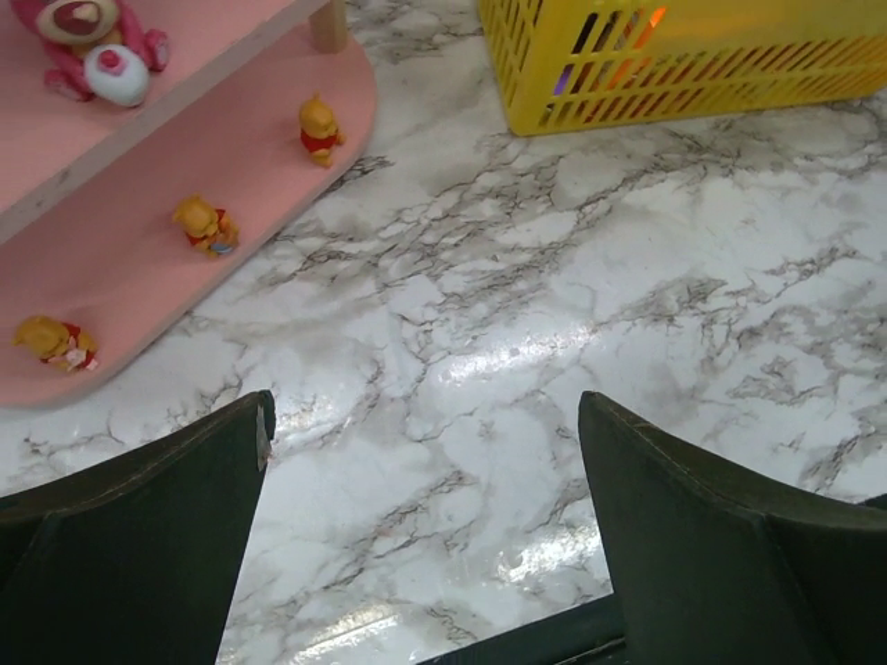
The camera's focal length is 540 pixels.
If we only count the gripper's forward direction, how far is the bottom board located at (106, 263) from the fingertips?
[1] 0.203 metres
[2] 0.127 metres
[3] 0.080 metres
1
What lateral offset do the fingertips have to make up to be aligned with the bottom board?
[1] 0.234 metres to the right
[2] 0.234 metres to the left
2
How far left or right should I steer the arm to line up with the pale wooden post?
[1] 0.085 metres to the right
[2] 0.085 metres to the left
2
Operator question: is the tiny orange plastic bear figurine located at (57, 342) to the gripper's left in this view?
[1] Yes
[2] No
1
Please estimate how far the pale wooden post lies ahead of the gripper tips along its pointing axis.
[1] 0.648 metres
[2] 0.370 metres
2
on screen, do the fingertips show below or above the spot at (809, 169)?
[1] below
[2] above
1
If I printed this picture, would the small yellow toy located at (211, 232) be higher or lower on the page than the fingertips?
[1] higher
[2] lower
1
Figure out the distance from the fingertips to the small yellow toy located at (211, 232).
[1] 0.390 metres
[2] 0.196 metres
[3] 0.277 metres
3
